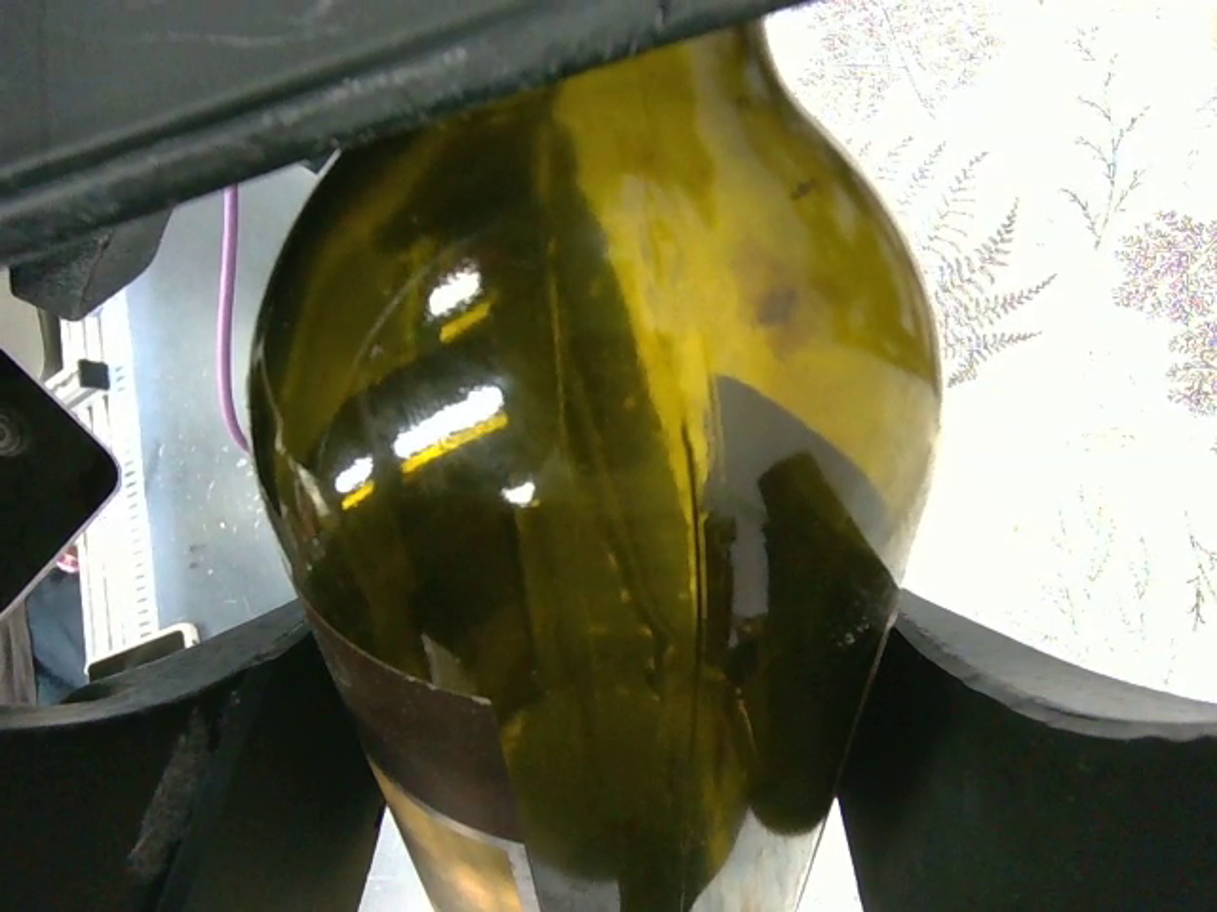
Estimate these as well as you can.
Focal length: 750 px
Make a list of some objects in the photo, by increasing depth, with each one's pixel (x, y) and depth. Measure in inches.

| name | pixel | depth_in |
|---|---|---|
| smartphone | [56, 475] | 5.2 |
| smartphone | [177, 637] | 25.2 |

